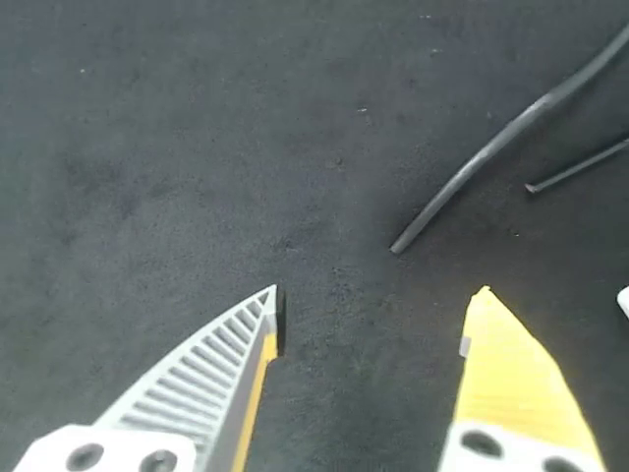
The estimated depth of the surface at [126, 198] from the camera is 7.2 in.
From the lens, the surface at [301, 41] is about 6.5 in away.
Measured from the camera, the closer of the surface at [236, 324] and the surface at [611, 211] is the surface at [236, 324].
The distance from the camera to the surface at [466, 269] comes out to 6.9 in.
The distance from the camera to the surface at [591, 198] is 6.6 in.
